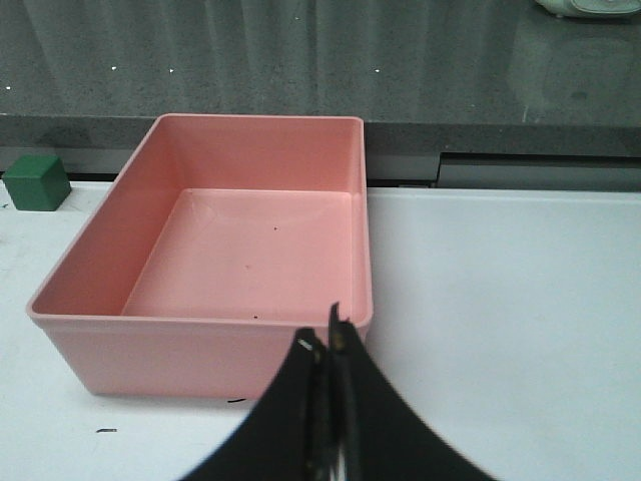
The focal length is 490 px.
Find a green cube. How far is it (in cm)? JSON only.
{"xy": [36, 180], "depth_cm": 57.9}
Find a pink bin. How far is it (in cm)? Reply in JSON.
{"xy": [223, 243], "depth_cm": 54.8}
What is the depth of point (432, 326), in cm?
46.0
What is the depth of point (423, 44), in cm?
81.3
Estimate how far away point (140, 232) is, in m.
0.512
